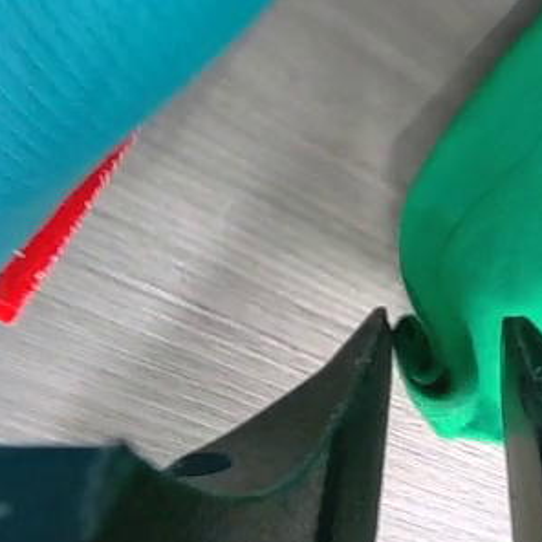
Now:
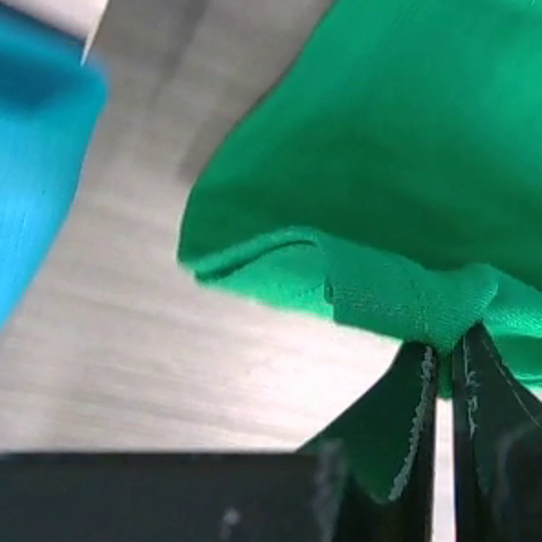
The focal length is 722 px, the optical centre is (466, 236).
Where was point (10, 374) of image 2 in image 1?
[182, 152]
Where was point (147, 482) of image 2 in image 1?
on the gripper
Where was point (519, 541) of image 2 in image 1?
on the gripper
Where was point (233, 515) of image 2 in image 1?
on the gripper
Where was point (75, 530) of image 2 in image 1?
on the gripper
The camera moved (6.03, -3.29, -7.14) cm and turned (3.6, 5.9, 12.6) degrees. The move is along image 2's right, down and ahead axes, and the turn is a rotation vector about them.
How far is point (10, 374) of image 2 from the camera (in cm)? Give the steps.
In image 1: (182, 152)
Lens distortion: too large to triangulate
Depth by eye ≈ 20.0 cm
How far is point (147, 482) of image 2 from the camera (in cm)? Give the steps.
In image 1: it moves with the camera, so can't triangulate
Depth by eye ≈ 3.3 cm
